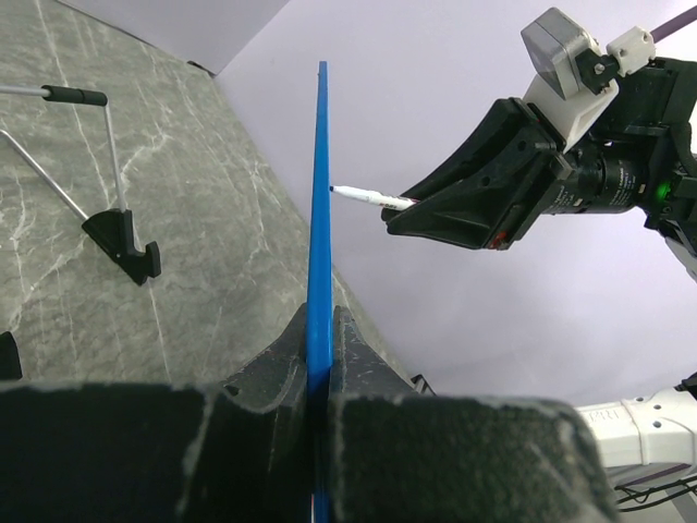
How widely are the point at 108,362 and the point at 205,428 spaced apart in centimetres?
33.2

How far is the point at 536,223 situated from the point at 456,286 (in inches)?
6.62

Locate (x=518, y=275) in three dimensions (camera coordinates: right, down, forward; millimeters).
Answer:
(293, 18, 724)

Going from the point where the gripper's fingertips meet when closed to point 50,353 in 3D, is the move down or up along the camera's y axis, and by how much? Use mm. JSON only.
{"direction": "down", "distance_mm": 43}

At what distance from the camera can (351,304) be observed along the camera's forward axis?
74.8 centimetres

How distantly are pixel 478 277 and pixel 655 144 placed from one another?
43.4 cm

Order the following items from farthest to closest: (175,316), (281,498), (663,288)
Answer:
(663,288) → (175,316) → (281,498)

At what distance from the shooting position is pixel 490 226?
1.066ft

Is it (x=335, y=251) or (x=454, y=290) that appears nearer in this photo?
(x=454, y=290)

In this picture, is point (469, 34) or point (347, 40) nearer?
point (469, 34)

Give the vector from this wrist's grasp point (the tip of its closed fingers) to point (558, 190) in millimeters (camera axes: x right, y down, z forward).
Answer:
(153, -69, 146)

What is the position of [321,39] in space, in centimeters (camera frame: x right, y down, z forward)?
(-4.6, -41.1, 77.5)

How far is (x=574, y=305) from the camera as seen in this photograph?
2.308 ft

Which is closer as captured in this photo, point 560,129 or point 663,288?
point 560,129

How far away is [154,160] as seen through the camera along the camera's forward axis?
50.9 cm

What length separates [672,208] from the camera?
12.56 inches

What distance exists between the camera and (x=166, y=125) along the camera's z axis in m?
0.576

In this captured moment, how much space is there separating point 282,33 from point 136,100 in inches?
14.37

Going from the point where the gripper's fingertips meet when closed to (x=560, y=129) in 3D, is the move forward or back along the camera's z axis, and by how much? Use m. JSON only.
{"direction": "forward", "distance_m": 0.133}

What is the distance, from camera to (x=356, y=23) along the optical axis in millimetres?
751

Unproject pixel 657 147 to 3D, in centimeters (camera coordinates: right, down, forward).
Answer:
(24.1, -9.0, 32.7)

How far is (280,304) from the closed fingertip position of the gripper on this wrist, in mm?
417

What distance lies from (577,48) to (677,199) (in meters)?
0.157

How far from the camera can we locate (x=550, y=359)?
72.7 centimetres

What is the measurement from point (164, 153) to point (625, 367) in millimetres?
771

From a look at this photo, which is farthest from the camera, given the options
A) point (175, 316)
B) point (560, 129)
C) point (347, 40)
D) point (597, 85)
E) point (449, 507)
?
point (347, 40)

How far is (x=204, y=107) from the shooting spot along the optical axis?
0.707 m
